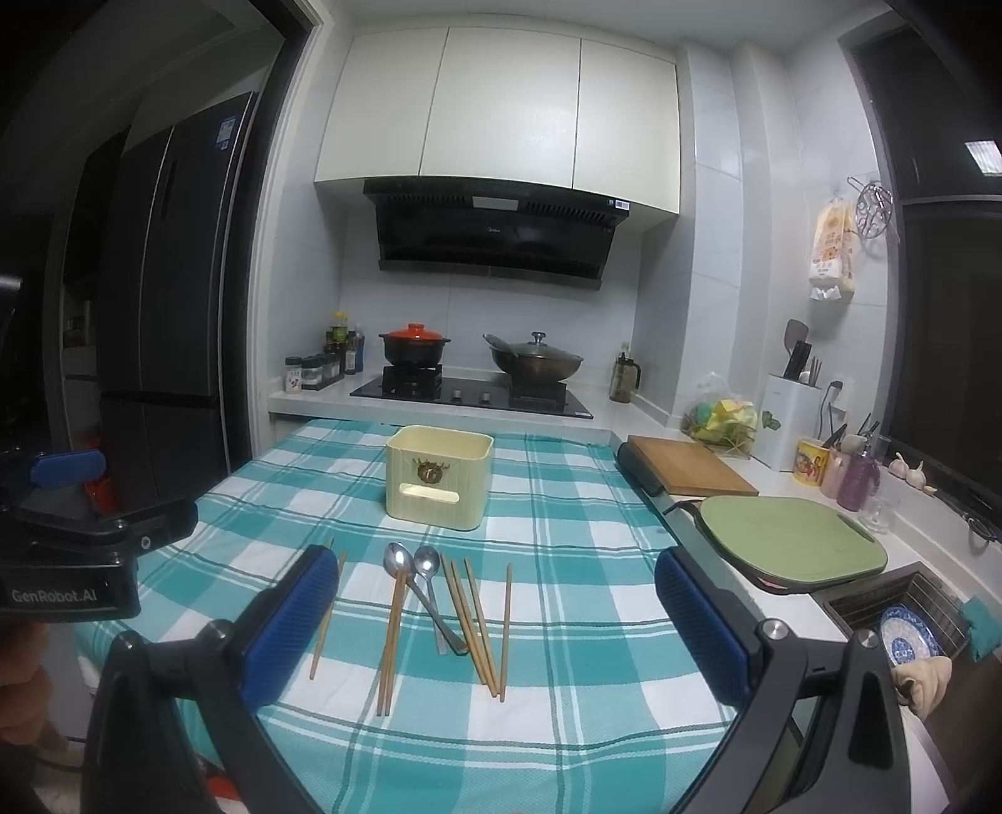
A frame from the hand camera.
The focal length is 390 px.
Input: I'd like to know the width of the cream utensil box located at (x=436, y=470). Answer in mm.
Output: 164
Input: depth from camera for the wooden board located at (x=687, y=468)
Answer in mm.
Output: 738
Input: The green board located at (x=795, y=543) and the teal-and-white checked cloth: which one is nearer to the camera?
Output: teal-and-white checked cloth
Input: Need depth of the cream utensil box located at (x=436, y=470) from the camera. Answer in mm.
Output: 573
